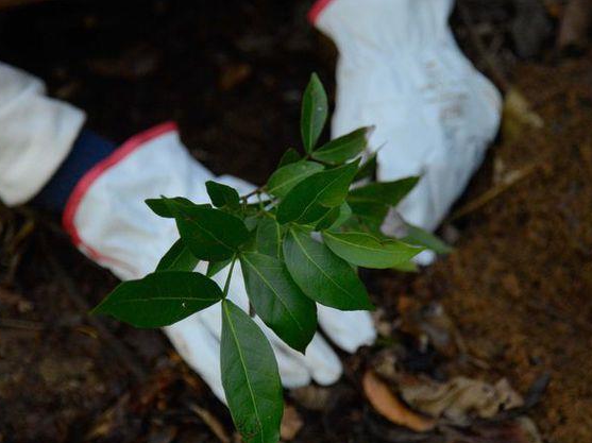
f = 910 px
what is distance of the white gardening glove at (149, 238) to the camera
In cm, please. Roughly is fine.
=> Approximately 72 centimeters.
From the camera's point of view, how much farther is the blue fabric cuff at (73, 170) than the green leaf at (251, 382) in cm? Roughly is fine.
=> Approximately 22 centimeters.
Please give distance of the blue fabric cuff at (73, 170) from the seedling at (276, 259). In cm, please. Roughly is fine.
=> Approximately 28 centimeters.
